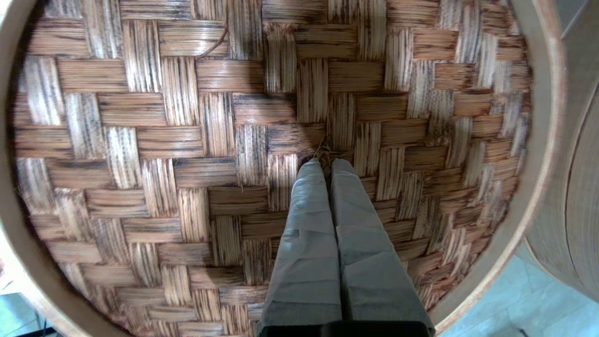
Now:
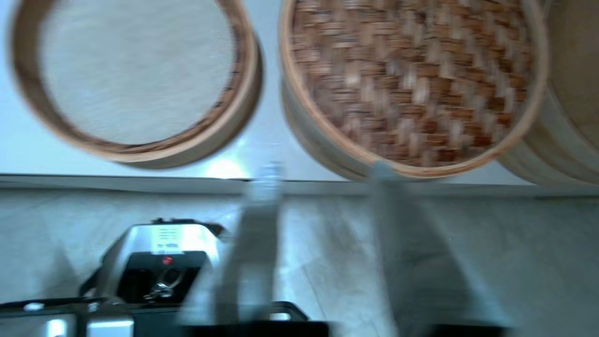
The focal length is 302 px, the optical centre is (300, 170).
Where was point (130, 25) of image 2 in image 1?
out of view
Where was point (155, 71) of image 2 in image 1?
out of view
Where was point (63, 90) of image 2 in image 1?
out of view
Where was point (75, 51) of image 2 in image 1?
out of view
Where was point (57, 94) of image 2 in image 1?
out of view
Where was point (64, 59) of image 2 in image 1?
out of view
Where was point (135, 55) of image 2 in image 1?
out of view
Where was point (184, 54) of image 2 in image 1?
out of view
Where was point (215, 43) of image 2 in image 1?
out of view
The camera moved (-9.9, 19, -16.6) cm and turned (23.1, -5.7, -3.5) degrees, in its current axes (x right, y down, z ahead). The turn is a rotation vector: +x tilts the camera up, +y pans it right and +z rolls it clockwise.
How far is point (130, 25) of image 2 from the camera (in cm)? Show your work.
In image 1: out of view, so can't triangulate
Depth ≈ 37.5 cm
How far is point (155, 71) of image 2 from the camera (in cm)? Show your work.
In image 1: out of view, so can't triangulate
Depth ≈ 37.7 cm
